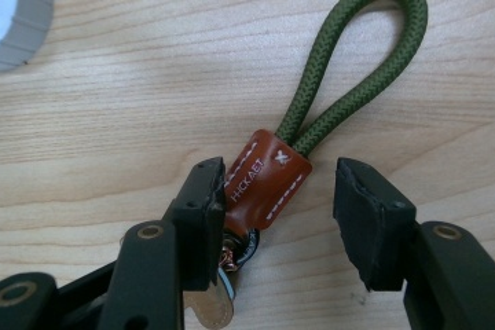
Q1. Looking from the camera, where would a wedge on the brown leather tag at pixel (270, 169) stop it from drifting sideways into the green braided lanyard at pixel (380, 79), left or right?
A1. right

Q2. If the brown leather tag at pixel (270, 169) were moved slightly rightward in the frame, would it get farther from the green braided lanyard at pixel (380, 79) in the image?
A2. no

